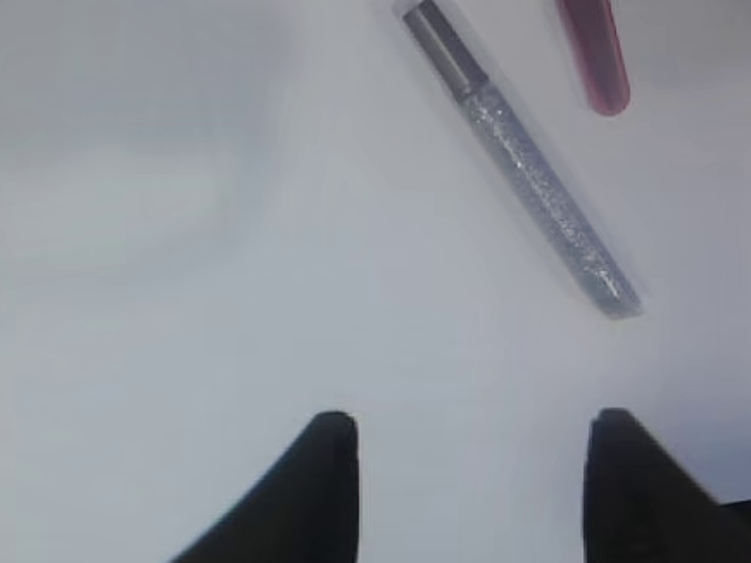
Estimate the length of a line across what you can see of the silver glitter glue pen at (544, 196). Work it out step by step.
Real span ≈ 12.9 cm
Edge pixels: (415, 5), (626, 317)
Span in pixels = √((626 - 415)² + (317 - 5)²) = 377 px
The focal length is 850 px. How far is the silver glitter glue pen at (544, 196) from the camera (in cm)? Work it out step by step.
Depth = focal length · real span / span in pixels = 850 · 12.9 / 377 = 29.1 cm
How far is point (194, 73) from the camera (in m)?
0.274
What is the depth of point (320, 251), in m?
0.289
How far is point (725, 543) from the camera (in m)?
0.084
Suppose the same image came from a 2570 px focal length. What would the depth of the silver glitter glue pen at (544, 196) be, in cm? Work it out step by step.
Depth = focal length · real span / span in pixels = 2570 · 12.9 / 377 = 87.9 cm
